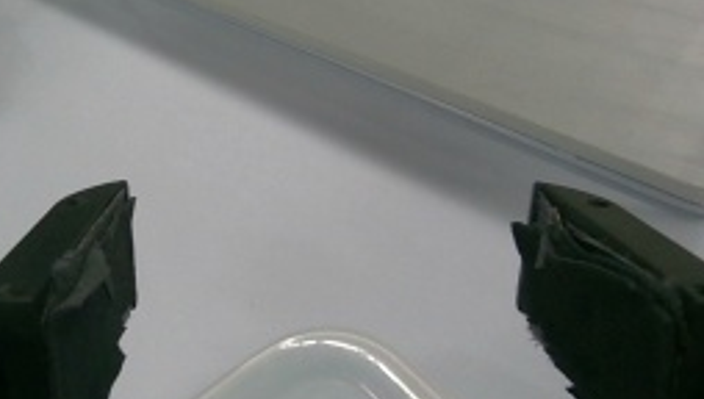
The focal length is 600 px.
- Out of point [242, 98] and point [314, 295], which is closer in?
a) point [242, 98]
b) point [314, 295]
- b) point [314, 295]
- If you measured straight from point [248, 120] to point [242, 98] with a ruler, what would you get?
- 18 mm
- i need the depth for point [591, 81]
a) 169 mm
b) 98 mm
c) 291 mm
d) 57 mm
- c) 291 mm
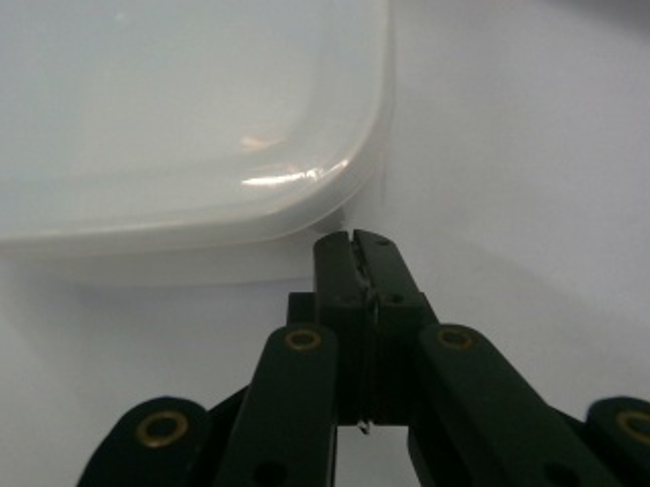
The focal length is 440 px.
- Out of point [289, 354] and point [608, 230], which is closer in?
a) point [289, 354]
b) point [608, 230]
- a) point [289, 354]
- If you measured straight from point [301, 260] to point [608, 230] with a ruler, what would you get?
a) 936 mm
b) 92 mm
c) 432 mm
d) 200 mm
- b) 92 mm
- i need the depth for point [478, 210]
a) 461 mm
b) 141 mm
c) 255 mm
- b) 141 mm
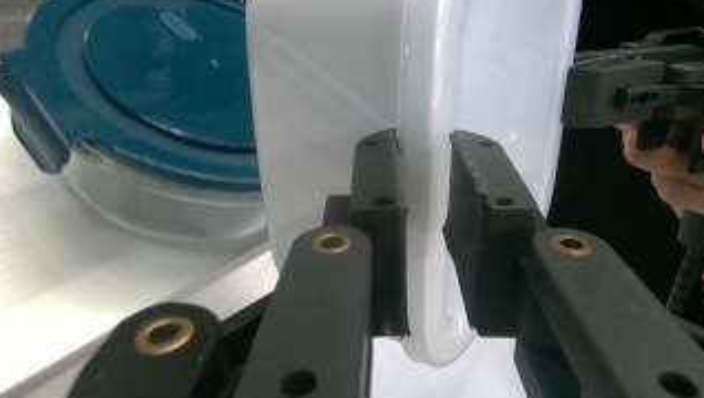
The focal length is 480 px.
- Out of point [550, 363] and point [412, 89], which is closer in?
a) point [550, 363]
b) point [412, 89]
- a) point [550, 363]
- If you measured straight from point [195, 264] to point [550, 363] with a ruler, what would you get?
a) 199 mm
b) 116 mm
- a) 199 mm
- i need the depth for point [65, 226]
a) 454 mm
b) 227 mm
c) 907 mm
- b) 227 mm
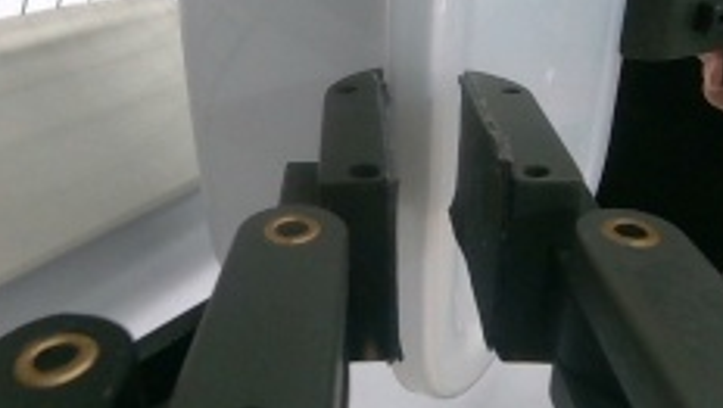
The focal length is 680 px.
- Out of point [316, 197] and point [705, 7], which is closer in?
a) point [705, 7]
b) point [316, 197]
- b) point [316, 197]
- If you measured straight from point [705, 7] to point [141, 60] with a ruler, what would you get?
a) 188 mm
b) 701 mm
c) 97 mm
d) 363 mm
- d) 363 mm
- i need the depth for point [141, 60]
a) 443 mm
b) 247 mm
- a) 443 mm
